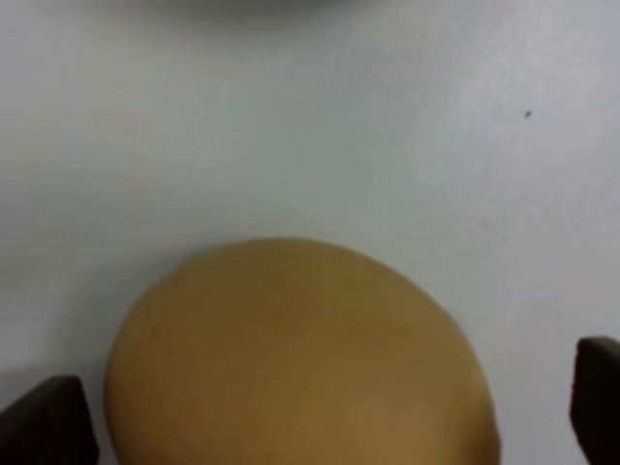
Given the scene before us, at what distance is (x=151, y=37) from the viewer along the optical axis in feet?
0.457

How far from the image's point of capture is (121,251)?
142 mm

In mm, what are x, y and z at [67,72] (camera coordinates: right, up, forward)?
(-57, 38, 137)

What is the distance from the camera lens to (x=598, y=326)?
16.7 centimetres

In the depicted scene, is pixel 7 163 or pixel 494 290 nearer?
pixel 7 163

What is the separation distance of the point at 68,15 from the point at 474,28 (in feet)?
0.325

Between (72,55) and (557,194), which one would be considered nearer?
(72,55)

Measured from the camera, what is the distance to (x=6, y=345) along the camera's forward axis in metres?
0.138

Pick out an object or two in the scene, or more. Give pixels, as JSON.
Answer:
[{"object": "tan-orange ball", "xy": [301, 358]}]

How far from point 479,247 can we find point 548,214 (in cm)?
2.2

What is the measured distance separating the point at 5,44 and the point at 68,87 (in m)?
0.016

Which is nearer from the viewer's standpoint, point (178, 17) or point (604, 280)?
point (178, 17)

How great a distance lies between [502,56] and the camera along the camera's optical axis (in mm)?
155

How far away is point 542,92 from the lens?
0.518 ft

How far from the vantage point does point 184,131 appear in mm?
142

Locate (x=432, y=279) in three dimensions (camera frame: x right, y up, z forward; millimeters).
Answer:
(31, -12, 157)

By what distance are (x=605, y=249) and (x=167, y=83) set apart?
125 mm

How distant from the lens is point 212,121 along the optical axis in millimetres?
143
